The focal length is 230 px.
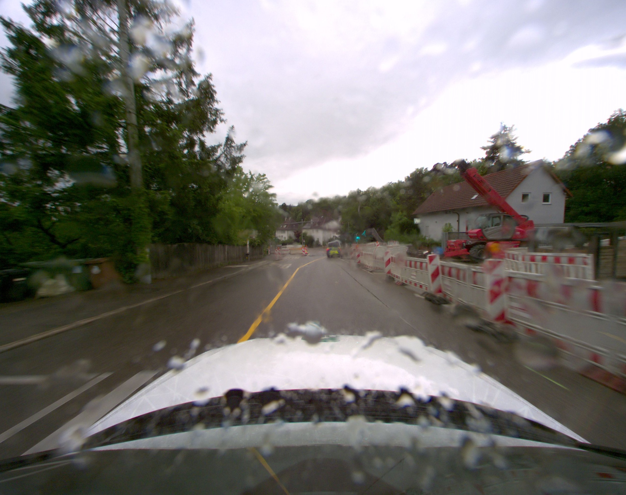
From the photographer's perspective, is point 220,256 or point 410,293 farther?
point 220,256

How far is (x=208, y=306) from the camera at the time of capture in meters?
6.30

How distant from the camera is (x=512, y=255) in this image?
9.87 m

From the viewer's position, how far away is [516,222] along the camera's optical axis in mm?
15493

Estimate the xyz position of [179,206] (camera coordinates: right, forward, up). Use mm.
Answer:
(-6378, 10810, 1785)

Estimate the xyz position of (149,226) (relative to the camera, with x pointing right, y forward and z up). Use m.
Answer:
(-6.59, 9.18, 0.76)

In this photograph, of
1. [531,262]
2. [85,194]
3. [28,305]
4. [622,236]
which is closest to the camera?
[28,305]

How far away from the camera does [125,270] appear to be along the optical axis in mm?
8960

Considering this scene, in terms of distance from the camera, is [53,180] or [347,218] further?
[347,218]

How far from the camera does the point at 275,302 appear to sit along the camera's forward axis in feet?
21.7

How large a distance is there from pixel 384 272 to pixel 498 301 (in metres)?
6.56

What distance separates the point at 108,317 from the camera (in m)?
5.39

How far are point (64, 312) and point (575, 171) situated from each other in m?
57.8

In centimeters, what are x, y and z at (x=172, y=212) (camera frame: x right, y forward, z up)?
(-568, 921, 129)

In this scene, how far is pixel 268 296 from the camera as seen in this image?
7.33 m

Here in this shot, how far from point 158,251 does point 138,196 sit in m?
3.20

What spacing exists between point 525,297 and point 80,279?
1215 centimetres

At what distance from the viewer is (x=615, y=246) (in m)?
12.0

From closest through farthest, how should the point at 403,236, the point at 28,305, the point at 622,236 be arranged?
the point at 28,305 < the point at 622,236 < the point at 403,236

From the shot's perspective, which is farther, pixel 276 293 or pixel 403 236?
pixel 403 236

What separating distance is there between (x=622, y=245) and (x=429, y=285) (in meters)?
13.4

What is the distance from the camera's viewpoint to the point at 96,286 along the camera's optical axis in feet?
26.3

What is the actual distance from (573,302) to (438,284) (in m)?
3.23
